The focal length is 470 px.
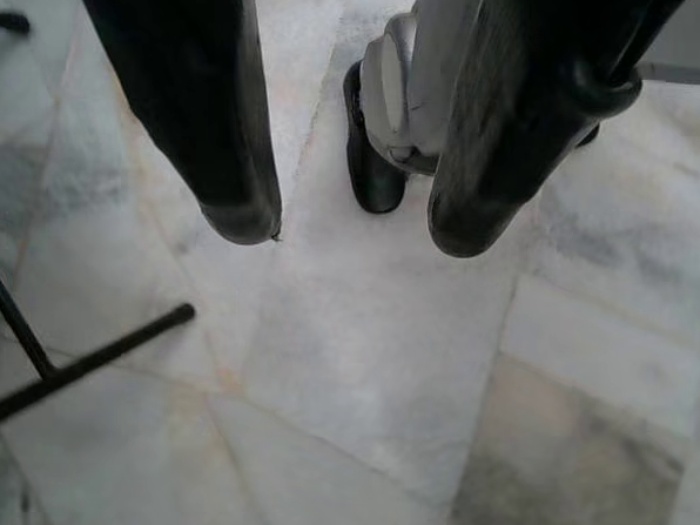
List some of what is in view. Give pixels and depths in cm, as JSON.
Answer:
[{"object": "black metal leg", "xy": [78, 365], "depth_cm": 46.9}]

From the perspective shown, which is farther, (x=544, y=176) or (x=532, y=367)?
(x=532, y=367)

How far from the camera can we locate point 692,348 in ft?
2.099

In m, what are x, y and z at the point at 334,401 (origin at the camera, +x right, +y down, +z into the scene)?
(-0.021, 0.181, 0.614)

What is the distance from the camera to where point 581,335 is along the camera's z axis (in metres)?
0.628

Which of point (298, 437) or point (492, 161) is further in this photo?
point (298, 437)

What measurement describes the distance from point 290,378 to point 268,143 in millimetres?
554

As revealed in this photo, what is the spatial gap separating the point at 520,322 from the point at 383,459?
257 millimetres

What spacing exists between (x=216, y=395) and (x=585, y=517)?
20.71 inches

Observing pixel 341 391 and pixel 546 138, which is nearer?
pixel 546 138

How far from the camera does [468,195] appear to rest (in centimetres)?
8.4

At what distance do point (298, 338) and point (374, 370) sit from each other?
0.106 meters

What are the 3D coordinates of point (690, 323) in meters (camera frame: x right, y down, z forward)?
(0.462, 0.083, 0.639)

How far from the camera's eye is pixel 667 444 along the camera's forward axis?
25.22 inches

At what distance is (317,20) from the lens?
60.9cm

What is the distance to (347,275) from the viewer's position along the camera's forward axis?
0.613 meters

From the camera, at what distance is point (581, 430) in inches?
24.84

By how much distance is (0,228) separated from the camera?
0.603 m
